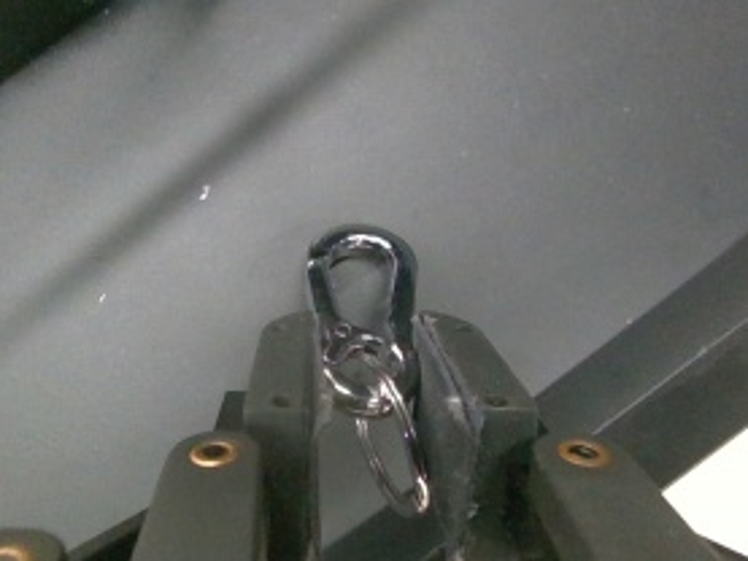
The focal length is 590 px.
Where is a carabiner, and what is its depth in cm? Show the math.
Position in the image: (346, 343)
Edges: (318, 323), (409, 320)
Size in the image = √((409 - 318)² + (323 - 320)²) = 91 px
Actual size ≈ 1.7 cm
Distance = focal length · actual size / size in the image = 590 · 1.7 / 91 = 11.0 cm
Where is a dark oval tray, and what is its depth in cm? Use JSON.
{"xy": [49, 176], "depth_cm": 13.0}
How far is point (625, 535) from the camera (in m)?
0.059
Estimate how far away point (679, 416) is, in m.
0.129
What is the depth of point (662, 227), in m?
0.138
